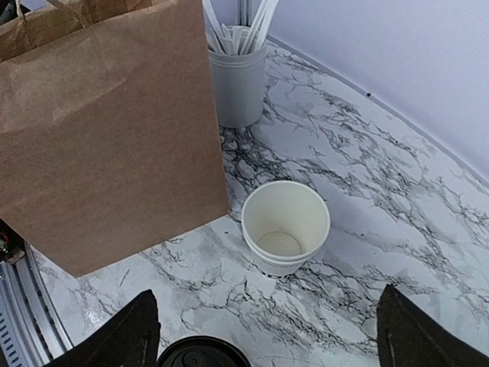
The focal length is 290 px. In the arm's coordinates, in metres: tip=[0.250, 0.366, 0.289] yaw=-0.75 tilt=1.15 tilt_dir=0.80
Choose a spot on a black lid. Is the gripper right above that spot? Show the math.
Black lid: at (197, 350)
Where the gripper would land: (256, 349)
Error right in the picture ≈ -0.051 m
Error up in the picture ≈ -0.010 m
Picture right, in the arm's axes = (cos(yaw), sin(yaw)) = (cos(-0.75), sin(-0.75)) = (0.732, -0.682)
Picture up, in the arm's axes = (-sin(yaw), cos(yaw)) = (0.682, 0.732)
Move = error right * picture right + error up * picture up = -0.051 * (0.732, -0.682) + (-0.010) * (0.682, 0.732) = (-0.044, 0.027) m
New position = tip + move = (0.250, 0.366) + (-0.044, 0.027) = (0.206, 0.393) m
Distance to move = sqrt((-0.044)^2 + 0.027^2) = 0.052 m
Lined up (within 0.02 m)? 0.052 >= 0.02, so no
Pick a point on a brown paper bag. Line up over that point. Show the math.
Brown paper bag: at (112, 164)
Where the gripper would land: (256, 349)
Error right in the picture ≈ -0.139 m
Error up in the picture ≈ 0.139 m
Picture right, in the arm's axes = (cos(yaw), sin(yaw)) = (cos(-0.75), sin(-0.75)) = (0.732, -0.682)
Picture up, in the arm's axes = (-sin(yaw), cos(yaw)) = (0.682, 0.732)
Move = error right * picture right + error up * picture up = -0.139 * (0.732, -0.682) + 0.139 * (0.682, 0.732) = (-0.007, 0.197) m
New position = tip + move = (0.250, 0.366) + (-0.007, 0.197) = (0.243, 0.563) m
Distance to move = sqrt((-0.007)^2 + 0.197^2) = 0.197 m
Lined up before moving (within 0.02 m)? 0.197 >= 0.02, so no
